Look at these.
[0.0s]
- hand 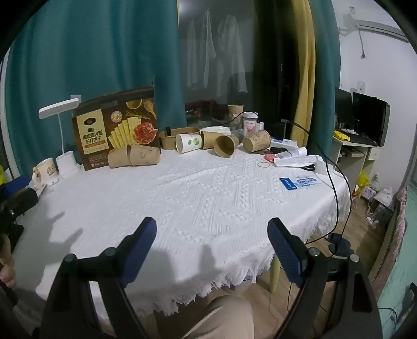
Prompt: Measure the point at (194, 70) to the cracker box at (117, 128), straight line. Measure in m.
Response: around 0.786 metres

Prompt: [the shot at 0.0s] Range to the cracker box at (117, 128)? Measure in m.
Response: around 0.480 metres

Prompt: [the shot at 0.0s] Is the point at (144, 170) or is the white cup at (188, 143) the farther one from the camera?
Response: the white cup at (188, 143)

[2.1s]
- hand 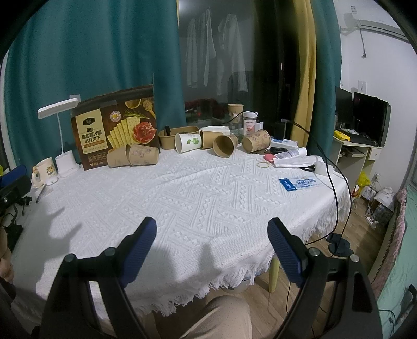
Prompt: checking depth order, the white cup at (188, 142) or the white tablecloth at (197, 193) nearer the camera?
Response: the white tablecloth

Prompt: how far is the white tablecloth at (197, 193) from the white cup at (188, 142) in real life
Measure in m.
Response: around 0.246 metres

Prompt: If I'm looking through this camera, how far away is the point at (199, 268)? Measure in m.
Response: around 0.202 metres

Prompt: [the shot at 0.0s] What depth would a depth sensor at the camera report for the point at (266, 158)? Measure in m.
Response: around 0.492 metres

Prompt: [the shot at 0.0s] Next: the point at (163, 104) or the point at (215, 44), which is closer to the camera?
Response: the point at (163, 104)

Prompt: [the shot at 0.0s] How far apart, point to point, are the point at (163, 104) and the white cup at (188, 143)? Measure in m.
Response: around 0.221 metres

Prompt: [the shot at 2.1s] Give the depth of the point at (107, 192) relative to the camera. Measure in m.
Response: around 0.366 metres

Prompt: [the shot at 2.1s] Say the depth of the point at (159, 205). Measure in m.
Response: around 0.325 metres

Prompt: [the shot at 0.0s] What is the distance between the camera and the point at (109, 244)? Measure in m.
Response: around 0.226 metres

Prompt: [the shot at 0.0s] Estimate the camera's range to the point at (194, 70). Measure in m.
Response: around 0.967 metres

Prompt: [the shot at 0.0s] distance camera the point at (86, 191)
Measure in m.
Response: around 0.366 metres

